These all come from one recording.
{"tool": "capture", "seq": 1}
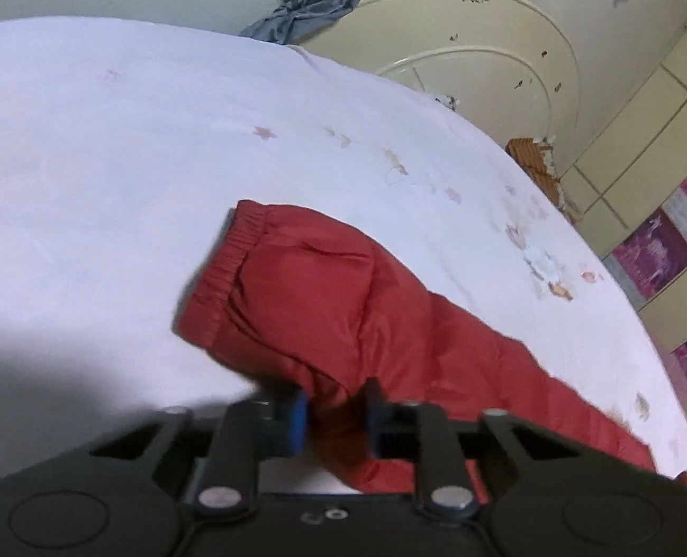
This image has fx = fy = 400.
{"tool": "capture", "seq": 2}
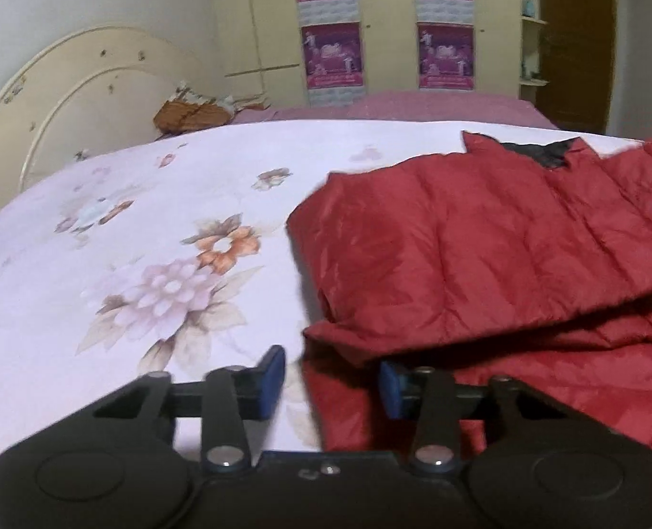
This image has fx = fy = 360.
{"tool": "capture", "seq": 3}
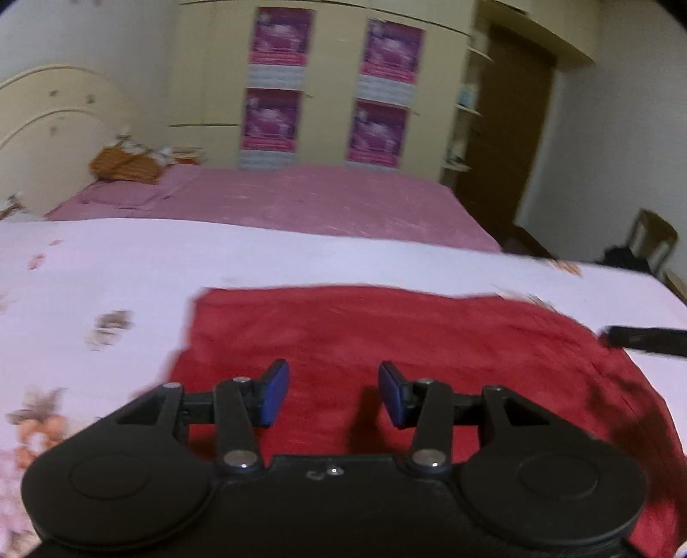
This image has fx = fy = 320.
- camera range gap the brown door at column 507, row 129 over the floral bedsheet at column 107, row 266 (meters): 2.10
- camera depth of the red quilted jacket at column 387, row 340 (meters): 0.20
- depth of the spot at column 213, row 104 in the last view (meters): 1.83
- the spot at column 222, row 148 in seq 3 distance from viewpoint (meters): 2.03
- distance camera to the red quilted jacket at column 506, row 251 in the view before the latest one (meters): 0.19
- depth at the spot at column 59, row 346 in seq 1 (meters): 0.12
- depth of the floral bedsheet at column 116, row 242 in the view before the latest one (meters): 0.31
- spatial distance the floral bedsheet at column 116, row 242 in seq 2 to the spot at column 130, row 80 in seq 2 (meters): 1.37
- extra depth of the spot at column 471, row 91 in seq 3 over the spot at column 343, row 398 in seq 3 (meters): 2.03
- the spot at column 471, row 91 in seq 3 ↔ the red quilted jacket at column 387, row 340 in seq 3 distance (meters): 2.90
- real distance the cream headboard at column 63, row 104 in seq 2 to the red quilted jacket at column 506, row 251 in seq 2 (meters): 1.34
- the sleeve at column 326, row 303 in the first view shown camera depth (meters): 0.15
